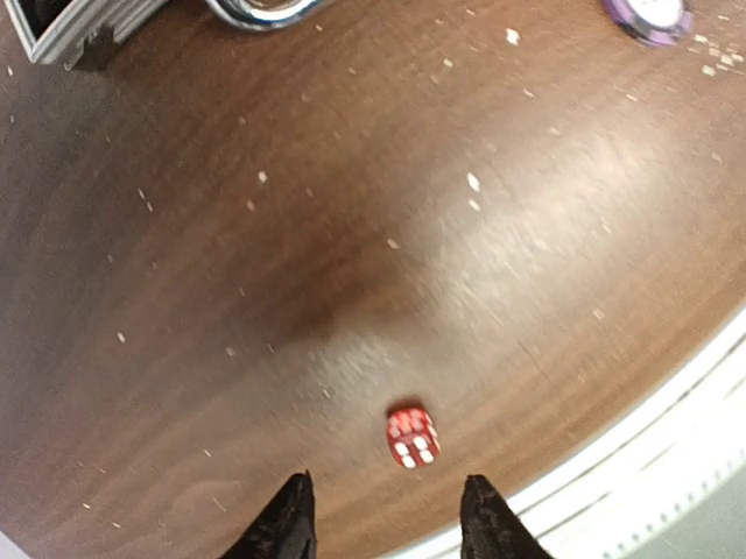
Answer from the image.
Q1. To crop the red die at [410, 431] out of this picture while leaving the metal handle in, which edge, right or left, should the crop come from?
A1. right

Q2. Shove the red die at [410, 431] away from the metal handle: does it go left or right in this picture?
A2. right

